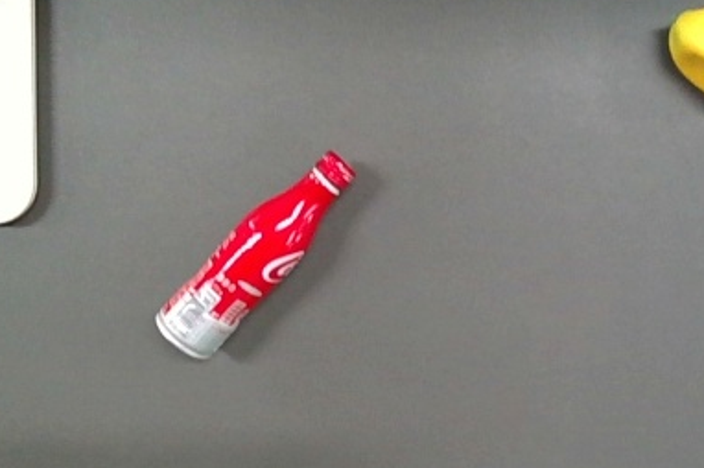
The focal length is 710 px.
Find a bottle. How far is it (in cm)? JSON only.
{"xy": [268, 242], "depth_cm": 52.4}
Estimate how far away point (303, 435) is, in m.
0.587
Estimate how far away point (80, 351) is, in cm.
58.8
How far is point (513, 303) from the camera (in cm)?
56.9
